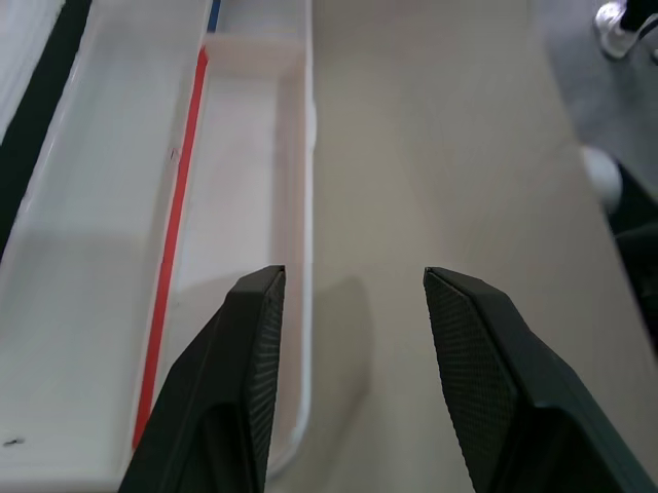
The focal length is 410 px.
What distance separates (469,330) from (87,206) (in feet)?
0.367

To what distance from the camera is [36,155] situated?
4.92 inches

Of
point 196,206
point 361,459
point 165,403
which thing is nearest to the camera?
point 165,403

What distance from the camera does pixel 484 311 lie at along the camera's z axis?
0.236 ft

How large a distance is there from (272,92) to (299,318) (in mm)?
86

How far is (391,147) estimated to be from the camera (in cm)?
14.7

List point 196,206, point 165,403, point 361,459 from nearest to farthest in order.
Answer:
point 165,403 < point 361,459 < point 196,206

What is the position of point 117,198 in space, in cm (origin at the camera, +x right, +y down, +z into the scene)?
(-6.5, -1.5, 12.3)

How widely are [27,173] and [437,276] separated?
4.87 inches

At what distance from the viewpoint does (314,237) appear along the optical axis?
12.7 centimetres

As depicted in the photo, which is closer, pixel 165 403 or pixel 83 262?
pixel 165 403

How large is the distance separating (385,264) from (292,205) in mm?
36

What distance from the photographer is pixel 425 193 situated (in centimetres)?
14.0

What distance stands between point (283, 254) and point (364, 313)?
0.031 meters

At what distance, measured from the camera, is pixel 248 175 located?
13.6 centimetres

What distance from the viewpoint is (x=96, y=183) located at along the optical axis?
12.4 centimetres

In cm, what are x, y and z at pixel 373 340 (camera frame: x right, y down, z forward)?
(1.3, 2.6, 11.5)

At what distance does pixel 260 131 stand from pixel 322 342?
77 mm

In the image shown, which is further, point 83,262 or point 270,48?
point 270,48

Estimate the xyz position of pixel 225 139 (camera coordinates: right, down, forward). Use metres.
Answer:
(-0.036, -0.038, 0.141)

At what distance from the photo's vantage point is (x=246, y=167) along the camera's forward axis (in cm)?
13.7

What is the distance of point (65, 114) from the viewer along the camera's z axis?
0.134 meters
